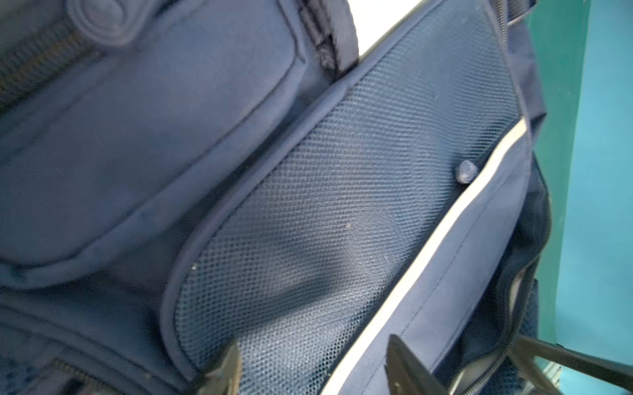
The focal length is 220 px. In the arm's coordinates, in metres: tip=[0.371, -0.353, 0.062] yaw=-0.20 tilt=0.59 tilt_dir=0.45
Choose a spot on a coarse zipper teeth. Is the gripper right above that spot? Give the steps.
Coarse zipper teeth: pixel (75, 372)
Going straight down, the gripper lands at: (312, 328)
Offset right in the image ≈ -0.075 m
Offset up in the image ≈ 0.009 m, after correcting for the viewing angle (in raw pixels, the point is below the landing spot)
Image right, in the arm's axes = (cos(yaw), sin(yaw)) = (cos(-0.20), sin(-0.20)) = (0.980, -0.199)
Image up, in the arm's axes = (-sin(yaw), cos(yaw)) = (0.199, 0.980)
Move = offset right · image right + offset up · image up = -0.075 · (0.980, -0.199) + 0.009 · (0.199, 0.980) = (-0.072, 0.024) m
Target = tip + move = (0.371, -0.353) + (-0.072, 0.024) = (0.299, -0.329) m
Length of the move = √((-0.072)² + 0.024²) = 0.076 m
Lined up (within 0.02 m)? 0.076 ≥ 0.02, so no
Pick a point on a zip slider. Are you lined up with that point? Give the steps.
Zip slider: pixel (110, 22)
Going straight down, the gripper lands at: (312, 328)
Offset right in the image ≈ -0.058 m
Offset up in the image ≈ 0.098 m
Image right, in the arm's axes = (cos(yaw), sin(yaw)) = (cos(-0.20), sin(-0.20)) = (0.980, -0.199)
Image up, in the arm's axes = (-sin(yaw), cos(yaw)) = (0.199, 0.980)
Move = offset right · image right + offset up · image up = -0.058 · (0.980, -0.199) + 0.098 · (0.199, 0.980) = (-0.037, 0.108) m
Target = tip + move = (0.371, -0.353) + (-0.037, 0.108) = (0.334, -0.245) m
Length of the move = √((-0.037)² + 0.108²) = 0.114 m
Lined up (within 0.02 m)? 0.114 ≥ 0.02, so no
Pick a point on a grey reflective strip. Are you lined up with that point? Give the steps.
Grey reflective strip: pixel (396, 294)
Going straight down, the gripper lands at: (312, 328)
Offset right in the image ≈ 0.047 m
Offset up in the image ≈ 0.004 m
Image right, in the arm's axes = (cos(yaw), sin(yaw)) = (cos(-0.20), sin(-0.20)) = (0.980, -0.199)
Image up, in the arm's axes = (-sin(yaw), cos(yaw)) = (0.199, 0.980)
Move = offset right · image right + offset up · image up = 0.047 · (0.980, -0.199) + 0.004 · (0.199, 0.980) = (0.047, -0.005) m
Target = tip + move = (0.371, -0.353) + (0.047, -0.005) = (0.418, -0.358) m
Length of the move = √(0.047² + (-0.005)²) = 0.047 m
Lined up (within 0.02 m)? 0.047 ≥ 0.02, so no
